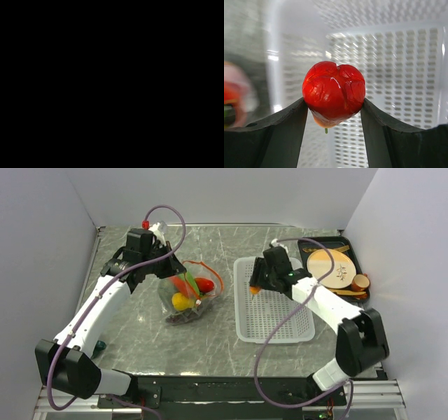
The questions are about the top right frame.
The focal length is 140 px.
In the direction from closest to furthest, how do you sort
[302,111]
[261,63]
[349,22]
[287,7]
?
[302,111] < [287,7] < [349,22] < [261,63]

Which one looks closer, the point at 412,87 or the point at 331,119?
the point at 331,119

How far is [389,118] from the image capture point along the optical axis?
8.4 cm

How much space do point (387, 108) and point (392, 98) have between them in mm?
20

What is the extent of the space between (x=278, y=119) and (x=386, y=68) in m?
0.20

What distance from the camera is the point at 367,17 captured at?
19.6 centimetres

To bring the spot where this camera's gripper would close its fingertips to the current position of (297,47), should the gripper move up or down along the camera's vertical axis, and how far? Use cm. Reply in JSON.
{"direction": "up", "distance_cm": 7.1}

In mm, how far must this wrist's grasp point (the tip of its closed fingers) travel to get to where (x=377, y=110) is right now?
61

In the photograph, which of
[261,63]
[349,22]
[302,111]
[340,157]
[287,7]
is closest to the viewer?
[302,111]

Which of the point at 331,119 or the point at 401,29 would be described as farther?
the point at 401,29

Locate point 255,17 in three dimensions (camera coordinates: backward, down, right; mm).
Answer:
(-297, -144, -182)

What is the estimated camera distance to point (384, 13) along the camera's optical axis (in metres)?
0.18

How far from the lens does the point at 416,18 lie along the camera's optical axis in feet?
0.63

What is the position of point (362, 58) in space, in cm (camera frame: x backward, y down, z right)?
(-24.2, -4.5, 4.2)

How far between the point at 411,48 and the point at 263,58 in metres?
0.30

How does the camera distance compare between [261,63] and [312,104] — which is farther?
[261,63]

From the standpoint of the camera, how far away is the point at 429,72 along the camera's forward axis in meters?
0.22

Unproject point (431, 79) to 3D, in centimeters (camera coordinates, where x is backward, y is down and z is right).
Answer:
(-21.7, -0.6, 14.9)

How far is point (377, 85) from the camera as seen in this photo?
0.793 feet

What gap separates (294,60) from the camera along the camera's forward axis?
0.641 ft

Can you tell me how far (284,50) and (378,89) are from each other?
16.2 cm

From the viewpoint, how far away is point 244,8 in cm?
30.2

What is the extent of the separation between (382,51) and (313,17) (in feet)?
0.40

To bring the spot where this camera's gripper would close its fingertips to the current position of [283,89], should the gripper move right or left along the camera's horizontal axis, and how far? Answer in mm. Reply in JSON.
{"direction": "left", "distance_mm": 67}

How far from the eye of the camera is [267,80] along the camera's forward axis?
314mm

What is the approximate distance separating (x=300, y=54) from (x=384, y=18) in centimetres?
13.3

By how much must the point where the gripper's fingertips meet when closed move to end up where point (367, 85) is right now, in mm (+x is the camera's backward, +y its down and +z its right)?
(-98, -14, 57)
